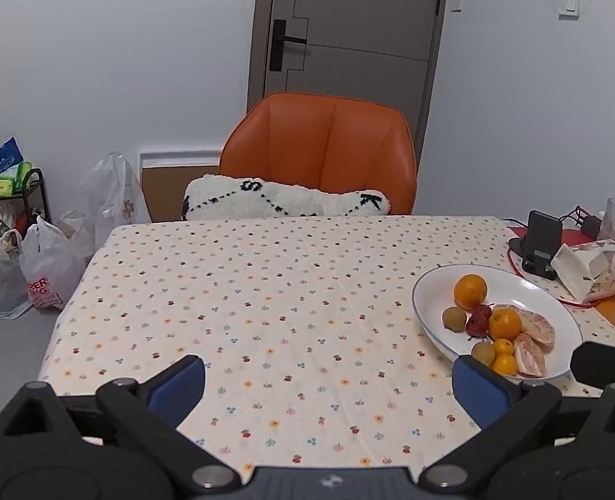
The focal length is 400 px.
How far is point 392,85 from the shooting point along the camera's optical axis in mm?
1785

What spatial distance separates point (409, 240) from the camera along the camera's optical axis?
2.041 feet

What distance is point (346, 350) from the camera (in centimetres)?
39.2

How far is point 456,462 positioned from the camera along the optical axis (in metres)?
0.061

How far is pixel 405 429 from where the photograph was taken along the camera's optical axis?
1.003 feet

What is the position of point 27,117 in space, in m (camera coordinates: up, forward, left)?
(0.629, 1.452, 1.316)

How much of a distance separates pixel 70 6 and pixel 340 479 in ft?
6.422

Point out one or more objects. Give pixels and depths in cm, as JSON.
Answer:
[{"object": "orange", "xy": [470, 290], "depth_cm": 43.8}, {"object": "white plate", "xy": [544, 298], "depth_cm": 43.5}, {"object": "small red fruit", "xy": [478, 321], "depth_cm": 40.4}]

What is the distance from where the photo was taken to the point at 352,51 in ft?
5.476

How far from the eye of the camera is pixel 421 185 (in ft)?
6.500

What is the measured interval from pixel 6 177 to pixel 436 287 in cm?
183.1

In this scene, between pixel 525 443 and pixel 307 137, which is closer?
pixel 525 443

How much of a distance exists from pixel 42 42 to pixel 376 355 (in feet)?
6.179

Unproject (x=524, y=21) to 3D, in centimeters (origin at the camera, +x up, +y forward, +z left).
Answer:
(85.2, 112.9, -77.7)

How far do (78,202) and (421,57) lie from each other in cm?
181.4

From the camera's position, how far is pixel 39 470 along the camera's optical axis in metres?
0.050

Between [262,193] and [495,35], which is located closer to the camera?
[262,193]

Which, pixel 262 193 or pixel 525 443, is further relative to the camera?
pixel 262 193
